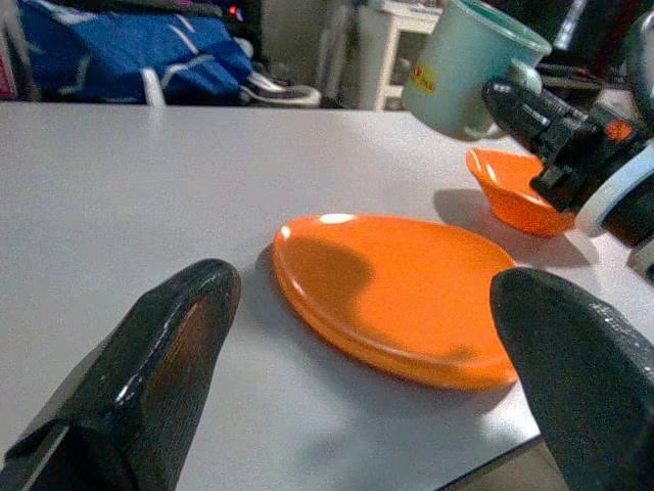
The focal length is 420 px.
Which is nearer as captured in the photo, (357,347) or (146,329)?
(146,329)

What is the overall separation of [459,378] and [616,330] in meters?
0.205

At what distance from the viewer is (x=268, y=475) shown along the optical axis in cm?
19.8

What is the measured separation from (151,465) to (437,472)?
19.3cm

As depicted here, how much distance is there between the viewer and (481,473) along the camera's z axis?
225 millimetres

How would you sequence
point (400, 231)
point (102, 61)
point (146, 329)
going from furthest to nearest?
1. point (102, 61)
2. point (400, 231)
3. point (146, 329)

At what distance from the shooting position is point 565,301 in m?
0.077

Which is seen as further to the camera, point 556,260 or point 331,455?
point 556,260

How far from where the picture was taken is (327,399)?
23.8 cm

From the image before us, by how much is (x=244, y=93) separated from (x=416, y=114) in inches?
23.34

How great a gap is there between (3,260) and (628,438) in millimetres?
374

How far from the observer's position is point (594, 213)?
21.1 centimetres

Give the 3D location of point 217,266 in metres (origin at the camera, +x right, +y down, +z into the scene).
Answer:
(-0.025, 0.005, 0.092)

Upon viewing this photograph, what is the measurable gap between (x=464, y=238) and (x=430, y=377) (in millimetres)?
200

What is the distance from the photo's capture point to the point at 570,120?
22.6 cm

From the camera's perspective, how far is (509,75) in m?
0.260

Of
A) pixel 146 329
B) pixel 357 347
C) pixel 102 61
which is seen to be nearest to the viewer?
pixel 146 329

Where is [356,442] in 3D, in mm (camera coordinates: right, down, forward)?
(13, 104, 220)

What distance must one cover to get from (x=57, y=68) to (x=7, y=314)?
550mm

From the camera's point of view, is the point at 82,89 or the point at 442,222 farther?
the point at 82,89

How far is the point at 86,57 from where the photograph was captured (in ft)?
2.064

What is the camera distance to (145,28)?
2.221 feet

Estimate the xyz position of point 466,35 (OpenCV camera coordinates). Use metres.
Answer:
(0.085, -0.133, 0.259)
